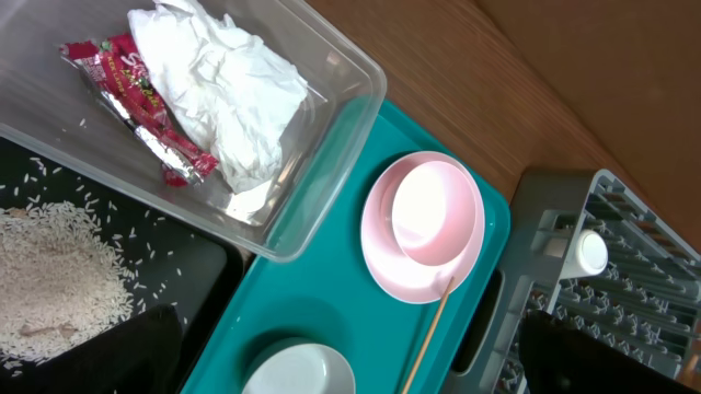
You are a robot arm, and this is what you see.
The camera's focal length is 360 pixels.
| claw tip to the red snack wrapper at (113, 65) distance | 28.9 centimetres |
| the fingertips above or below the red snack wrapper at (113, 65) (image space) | below |
